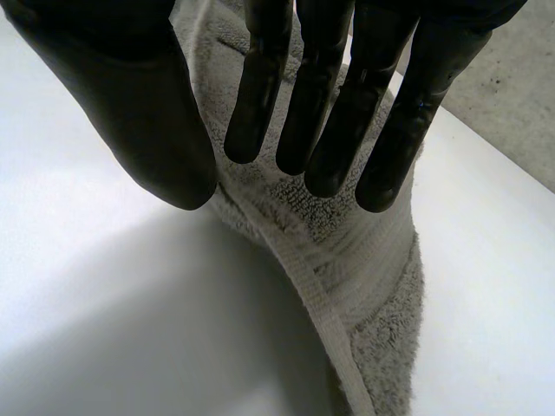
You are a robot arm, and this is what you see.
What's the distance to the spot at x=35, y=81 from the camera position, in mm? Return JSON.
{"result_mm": 255}
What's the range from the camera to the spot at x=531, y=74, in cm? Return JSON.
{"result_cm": 50.8}
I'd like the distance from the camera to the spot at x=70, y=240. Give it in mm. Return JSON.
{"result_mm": 194}
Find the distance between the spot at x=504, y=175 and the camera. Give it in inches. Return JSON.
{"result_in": 19.0}
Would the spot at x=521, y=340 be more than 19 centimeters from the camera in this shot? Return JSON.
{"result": true}
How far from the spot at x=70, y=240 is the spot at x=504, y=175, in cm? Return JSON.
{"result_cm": 53.4}
